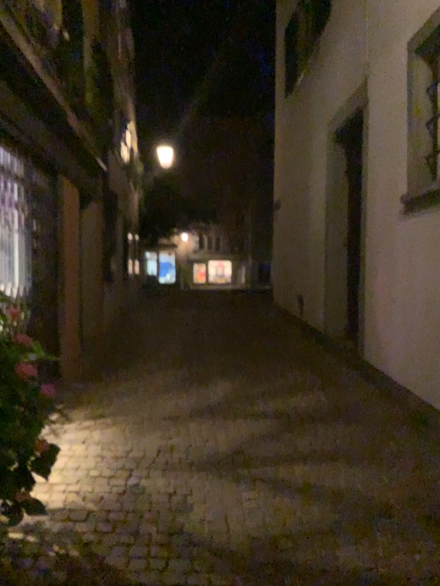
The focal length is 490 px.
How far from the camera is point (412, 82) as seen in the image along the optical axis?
416 centimetres

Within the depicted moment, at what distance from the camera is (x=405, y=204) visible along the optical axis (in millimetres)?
4234

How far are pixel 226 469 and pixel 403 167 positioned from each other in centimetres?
288

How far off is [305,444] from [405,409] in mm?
1061

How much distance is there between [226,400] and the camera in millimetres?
4293

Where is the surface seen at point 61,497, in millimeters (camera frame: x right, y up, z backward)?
(-843, -1128, -2650)

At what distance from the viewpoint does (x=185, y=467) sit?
305 cm

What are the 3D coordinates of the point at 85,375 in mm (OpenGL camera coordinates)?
(-1352, -896, -4980)

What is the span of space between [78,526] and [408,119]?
3861 millimetres

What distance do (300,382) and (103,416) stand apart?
1934 mm

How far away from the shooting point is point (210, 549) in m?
2.25

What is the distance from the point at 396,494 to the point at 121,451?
1696 mm

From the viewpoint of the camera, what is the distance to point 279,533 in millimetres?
2373

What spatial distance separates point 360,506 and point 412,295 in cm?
214

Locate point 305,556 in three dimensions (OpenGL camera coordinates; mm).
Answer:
(383, -1205, -2207)

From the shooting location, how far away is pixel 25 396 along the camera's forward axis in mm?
2043

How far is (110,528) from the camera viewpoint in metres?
2.38

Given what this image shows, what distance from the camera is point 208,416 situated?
3912mm
